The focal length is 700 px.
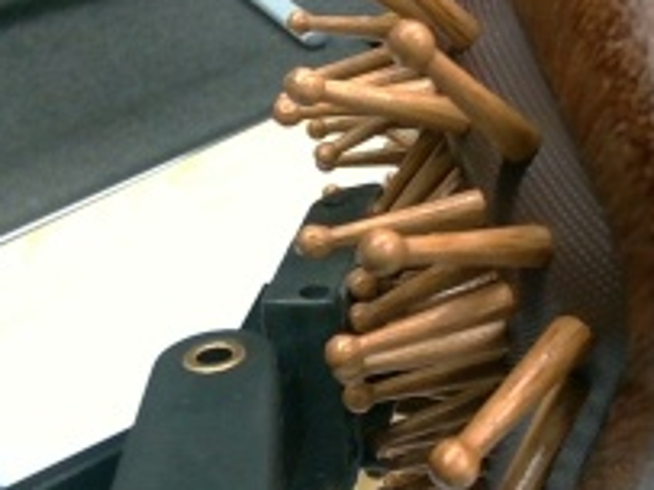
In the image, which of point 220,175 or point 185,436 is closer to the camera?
point 185,436

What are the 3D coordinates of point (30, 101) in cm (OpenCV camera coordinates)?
(-56.1, -27.6, 149.9)

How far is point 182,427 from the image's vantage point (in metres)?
0.07

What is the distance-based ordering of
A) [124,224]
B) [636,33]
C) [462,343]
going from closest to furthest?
[636,33]
[462,343]
[124,224]

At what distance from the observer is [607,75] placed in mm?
58

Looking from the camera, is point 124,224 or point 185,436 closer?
point 185,436

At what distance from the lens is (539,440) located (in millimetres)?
75

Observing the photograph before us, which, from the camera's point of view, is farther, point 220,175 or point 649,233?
point 220,175

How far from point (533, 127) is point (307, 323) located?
0.119ft

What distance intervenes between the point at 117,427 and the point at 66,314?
0.274 feet

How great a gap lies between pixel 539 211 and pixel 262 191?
375 mm

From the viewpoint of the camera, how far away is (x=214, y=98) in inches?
59.82

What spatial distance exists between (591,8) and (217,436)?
5.2 cm

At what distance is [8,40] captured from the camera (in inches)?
63.94

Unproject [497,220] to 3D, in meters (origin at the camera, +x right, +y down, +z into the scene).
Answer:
(0.020, -0.003, 0.080)

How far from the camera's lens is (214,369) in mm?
78

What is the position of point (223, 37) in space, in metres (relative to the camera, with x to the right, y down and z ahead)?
(-0.220, -0.464, 1.658)

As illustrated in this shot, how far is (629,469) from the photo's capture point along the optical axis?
0.06 meters

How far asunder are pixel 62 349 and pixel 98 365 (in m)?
0.03

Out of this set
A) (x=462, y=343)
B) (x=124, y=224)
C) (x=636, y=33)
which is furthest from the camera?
(x=124, y=224)

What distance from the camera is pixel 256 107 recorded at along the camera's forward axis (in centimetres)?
150.2

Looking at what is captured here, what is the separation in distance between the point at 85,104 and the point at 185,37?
29.3cm

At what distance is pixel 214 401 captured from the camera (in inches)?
2.85
